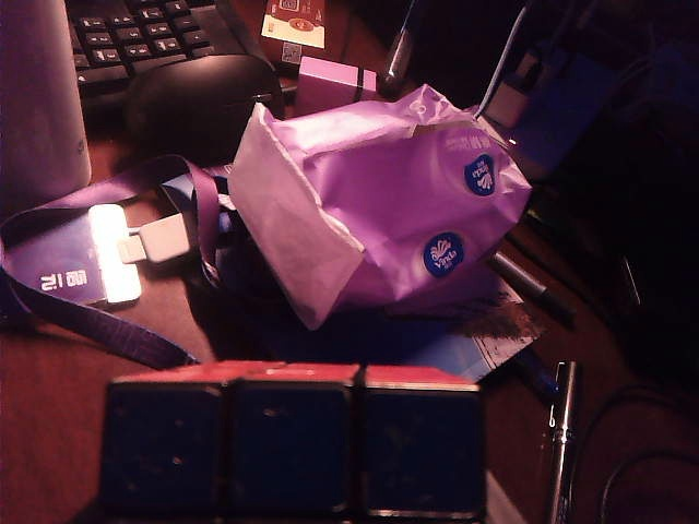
Estimate the camera's range to the spot at (262, 209). Reply in plain English.

Around 0.240 m.

Estimate how far from the lens the spot at (642, 492) is. Reply in plain English.

Estimated at 0.257 m.

Between the spot at (126, 146) and the spot at (262, 209), how far is it? Reply in plain English.

~0.125 m

Which of the spot at (393, 301) or the spot at (455, 68) is the shorter distance from the camera? Reply in plain English.

The spot at (393, 301) is closer to the camera.

Can you tell how far the spot at (126, 146) is from the camera? Reply in plain English.

Its depth is about 0.306 m.

What distance separates the spot at (270, 485) from the camera? Reply in plain English.

0.070 m.

From where this photo was taken, how far away is the spot at (211, 378)? Reply in plain English.

That's 0.075 m.

